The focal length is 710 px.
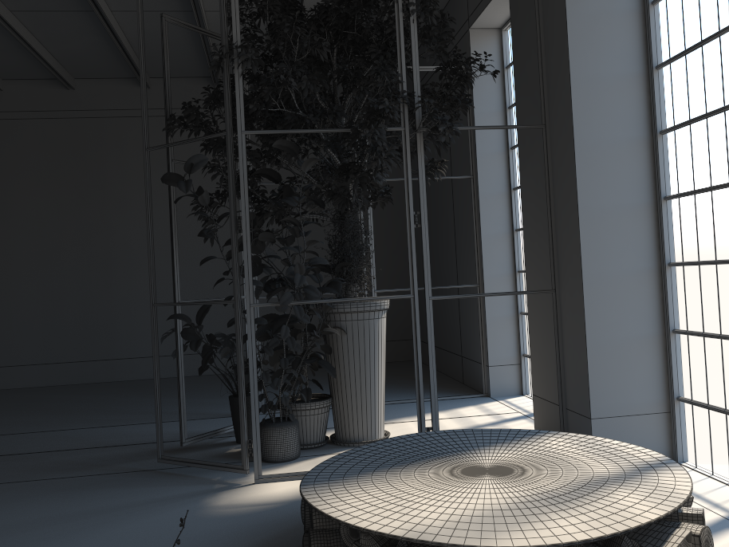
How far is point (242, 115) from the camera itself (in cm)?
456

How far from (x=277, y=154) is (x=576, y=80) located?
6.85 ft

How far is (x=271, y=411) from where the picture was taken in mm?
5093

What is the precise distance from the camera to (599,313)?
446 centimetres

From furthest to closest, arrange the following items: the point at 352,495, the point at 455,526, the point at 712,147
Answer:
the point at 712,147, the point at 352,495, the point at 455,526

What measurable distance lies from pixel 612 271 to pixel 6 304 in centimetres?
849

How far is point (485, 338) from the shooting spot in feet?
23.7

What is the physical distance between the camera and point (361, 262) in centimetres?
559

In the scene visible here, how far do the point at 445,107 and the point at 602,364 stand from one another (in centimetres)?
228

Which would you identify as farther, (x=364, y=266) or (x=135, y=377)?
(x=135, y=377)

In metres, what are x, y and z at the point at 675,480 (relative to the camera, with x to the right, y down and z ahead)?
(1.28, 0.85, 2.91)

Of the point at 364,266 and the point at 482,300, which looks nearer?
the point at 364,266

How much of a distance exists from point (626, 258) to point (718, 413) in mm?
1058

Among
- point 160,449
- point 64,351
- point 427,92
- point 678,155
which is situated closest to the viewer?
point 678,155

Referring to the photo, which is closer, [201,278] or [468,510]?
[468,510]

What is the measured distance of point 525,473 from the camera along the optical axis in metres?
3.14

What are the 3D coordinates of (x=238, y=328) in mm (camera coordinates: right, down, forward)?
(-812, 356, 4556)

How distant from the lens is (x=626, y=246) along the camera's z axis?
177 inches

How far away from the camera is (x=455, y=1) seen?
761cm

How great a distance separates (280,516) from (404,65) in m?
2.92

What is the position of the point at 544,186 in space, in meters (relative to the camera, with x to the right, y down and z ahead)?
(1.27, -0.61, 4.97)

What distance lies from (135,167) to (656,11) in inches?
301

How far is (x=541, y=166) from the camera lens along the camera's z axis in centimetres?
500
